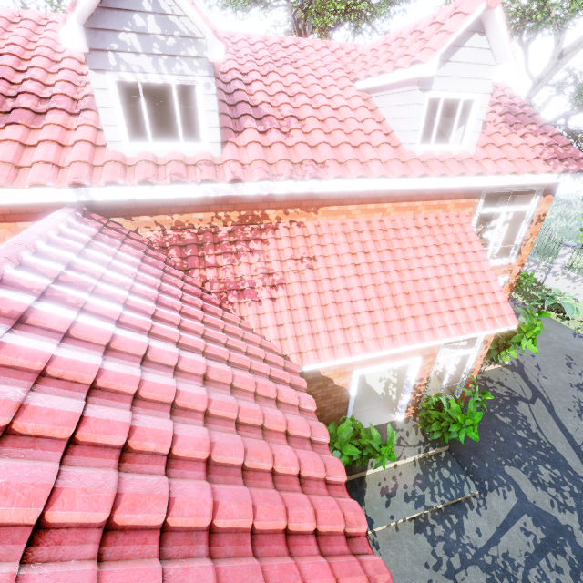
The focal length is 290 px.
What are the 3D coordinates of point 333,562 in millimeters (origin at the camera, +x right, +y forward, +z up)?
(389, 2680, -2491)

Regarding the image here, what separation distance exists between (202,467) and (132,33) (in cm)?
609

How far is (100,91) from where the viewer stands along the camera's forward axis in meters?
4.69

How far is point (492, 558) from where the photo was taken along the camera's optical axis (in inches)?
224

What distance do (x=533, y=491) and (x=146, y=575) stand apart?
868 centimetres

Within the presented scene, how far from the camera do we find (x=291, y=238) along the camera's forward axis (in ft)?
21.5

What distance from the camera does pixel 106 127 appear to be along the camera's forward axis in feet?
16.1

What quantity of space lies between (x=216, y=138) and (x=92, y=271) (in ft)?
10.7

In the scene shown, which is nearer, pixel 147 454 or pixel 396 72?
pixel 147 454

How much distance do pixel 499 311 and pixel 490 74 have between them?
17.1 ft

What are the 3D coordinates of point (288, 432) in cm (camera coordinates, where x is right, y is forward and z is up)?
(-4, 381, -184)

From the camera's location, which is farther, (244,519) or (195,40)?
(195,40)

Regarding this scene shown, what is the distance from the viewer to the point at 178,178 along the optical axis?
496 cm

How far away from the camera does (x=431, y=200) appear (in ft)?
24.3

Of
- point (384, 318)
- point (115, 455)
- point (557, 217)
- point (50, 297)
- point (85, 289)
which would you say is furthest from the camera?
point (557, 217)

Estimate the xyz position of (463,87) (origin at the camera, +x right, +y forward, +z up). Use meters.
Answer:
(3.69, 6.26, 4.37)

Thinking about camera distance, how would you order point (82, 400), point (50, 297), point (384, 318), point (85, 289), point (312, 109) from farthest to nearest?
point (312, 109) → point (384, 318) → point (85, 289) → point (50, 297) → point (82, 400)

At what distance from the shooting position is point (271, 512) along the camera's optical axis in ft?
8.77

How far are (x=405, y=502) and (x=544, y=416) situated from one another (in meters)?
5.45

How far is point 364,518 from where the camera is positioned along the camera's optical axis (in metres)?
3.33

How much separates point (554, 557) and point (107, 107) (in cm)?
1164

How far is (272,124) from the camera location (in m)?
6.22

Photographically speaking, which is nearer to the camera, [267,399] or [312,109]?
[267,399]
